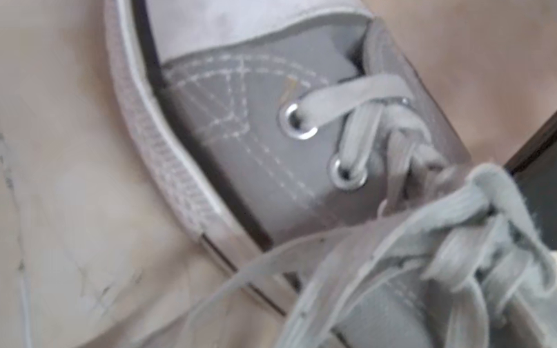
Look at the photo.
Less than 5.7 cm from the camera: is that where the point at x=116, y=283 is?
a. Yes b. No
b
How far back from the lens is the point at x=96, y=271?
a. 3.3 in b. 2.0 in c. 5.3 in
c
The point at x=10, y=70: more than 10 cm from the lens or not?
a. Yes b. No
a
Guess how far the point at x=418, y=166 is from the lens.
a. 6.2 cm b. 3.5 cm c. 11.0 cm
c
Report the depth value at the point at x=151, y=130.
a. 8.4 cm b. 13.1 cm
b
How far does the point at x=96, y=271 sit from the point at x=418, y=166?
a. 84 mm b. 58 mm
a
